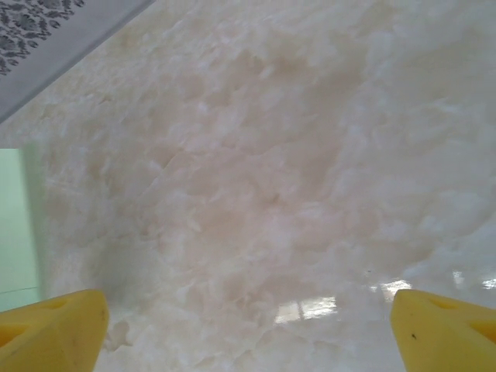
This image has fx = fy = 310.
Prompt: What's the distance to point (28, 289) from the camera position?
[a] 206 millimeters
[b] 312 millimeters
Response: a

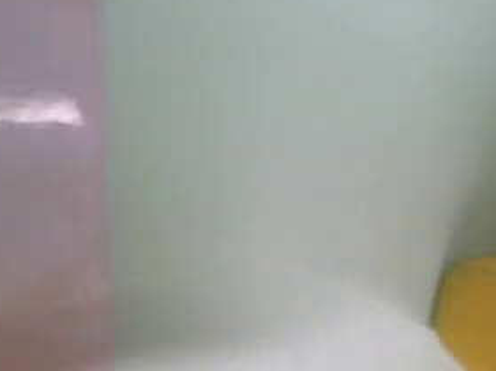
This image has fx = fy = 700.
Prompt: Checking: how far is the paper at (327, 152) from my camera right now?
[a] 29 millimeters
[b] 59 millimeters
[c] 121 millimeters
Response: c

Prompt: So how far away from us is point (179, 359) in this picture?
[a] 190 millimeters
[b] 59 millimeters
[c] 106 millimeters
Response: c

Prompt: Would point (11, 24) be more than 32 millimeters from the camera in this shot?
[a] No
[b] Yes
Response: b

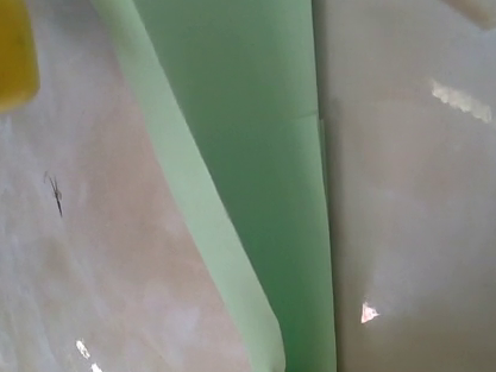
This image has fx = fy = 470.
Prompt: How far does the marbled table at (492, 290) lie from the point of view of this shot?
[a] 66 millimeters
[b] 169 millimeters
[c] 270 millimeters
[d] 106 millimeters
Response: a

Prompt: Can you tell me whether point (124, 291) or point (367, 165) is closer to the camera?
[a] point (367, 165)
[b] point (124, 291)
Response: a

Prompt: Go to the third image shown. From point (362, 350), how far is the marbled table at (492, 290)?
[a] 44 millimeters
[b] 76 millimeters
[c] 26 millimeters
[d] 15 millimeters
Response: c

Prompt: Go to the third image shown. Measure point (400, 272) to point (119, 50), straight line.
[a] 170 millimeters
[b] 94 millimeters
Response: b

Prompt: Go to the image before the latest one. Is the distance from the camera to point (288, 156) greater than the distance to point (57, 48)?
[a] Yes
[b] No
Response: a

